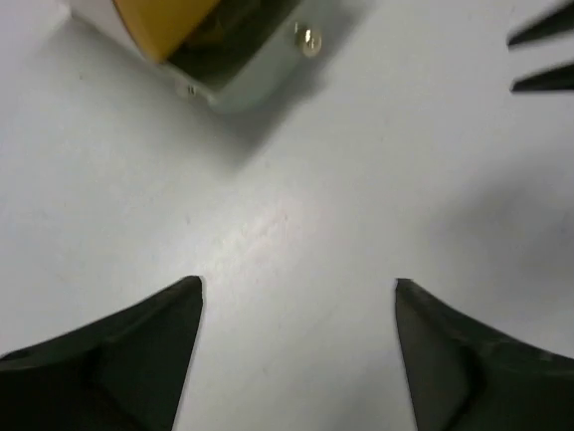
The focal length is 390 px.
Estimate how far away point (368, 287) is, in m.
0.36
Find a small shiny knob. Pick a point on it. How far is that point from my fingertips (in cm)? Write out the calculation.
Where the fingertips would meet: at (296, 286), depth ≈ 14.9 cm
Small shiny knob: at (308, 37), depth ≈ 32.8 cm
Forward = object depth - fingertip depth = 32.8 - 14.9 = 17.9 cm
Right of the fingertips ≈ 0.4 cm
Down from the fingertips ≈ -19.0 cm
Straight-line distance = sqrt(forward^2 + right^2 + down^2) = sqrt(17.9^2 + 0.4^2 + (-19.0)^2) = 26.1 cm
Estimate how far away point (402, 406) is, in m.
0.34
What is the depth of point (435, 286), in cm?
36.4
